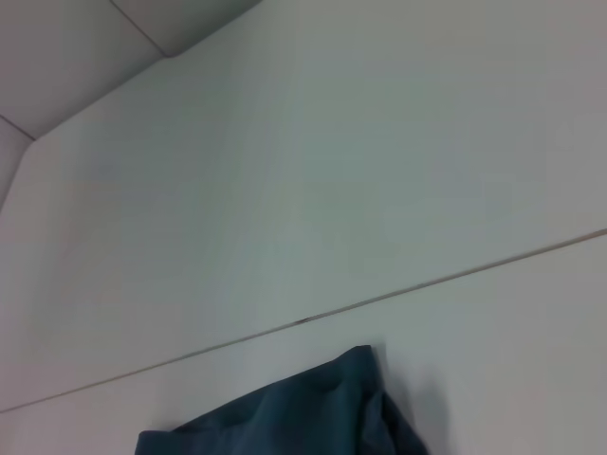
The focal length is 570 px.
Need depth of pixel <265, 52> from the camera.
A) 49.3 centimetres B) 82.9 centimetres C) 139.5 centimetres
B
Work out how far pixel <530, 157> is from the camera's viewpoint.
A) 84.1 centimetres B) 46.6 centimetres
B
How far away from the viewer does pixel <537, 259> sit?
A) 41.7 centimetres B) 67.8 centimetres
A
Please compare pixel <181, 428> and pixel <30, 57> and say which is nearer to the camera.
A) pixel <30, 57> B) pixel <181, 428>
B
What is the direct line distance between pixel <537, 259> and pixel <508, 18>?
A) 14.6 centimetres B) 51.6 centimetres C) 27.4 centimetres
C
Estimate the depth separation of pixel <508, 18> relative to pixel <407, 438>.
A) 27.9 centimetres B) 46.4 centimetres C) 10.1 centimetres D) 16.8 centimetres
D
